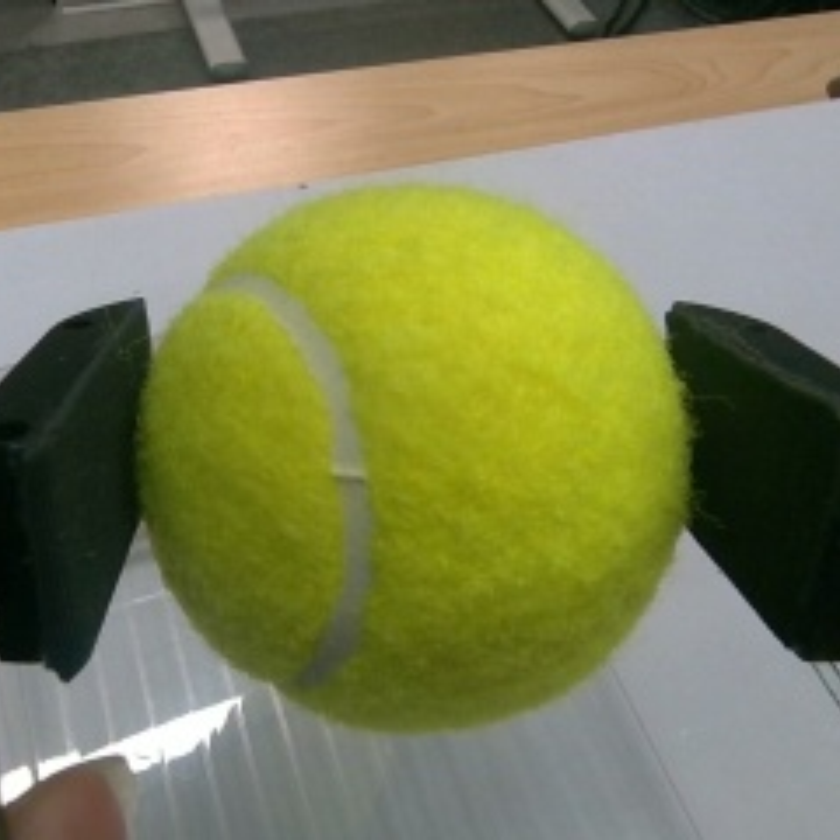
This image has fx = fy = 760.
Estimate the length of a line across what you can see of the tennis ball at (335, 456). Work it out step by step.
Physical size ~ 6.7 cm
Edge pixels: (141, 456), (687, 456)
Apparent size = 687 - 141 = 546 px
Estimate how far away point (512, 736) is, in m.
0.20
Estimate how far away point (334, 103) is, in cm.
37.6
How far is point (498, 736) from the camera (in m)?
0.20
